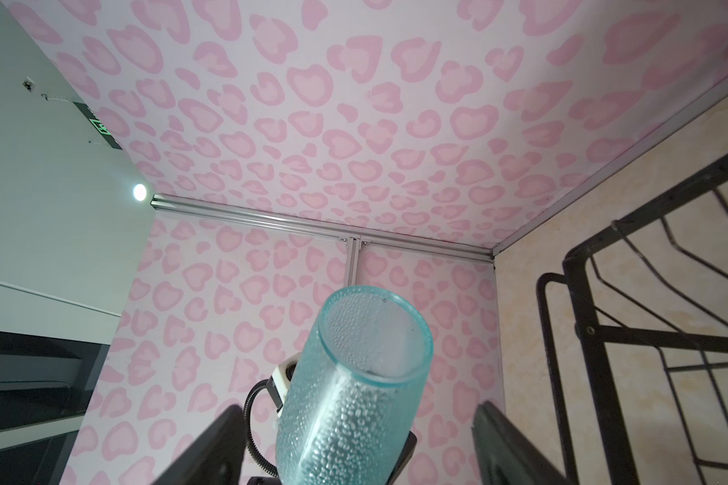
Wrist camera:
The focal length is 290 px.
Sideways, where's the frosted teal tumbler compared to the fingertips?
0.3 cm right
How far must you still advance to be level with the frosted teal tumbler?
2.5 cm
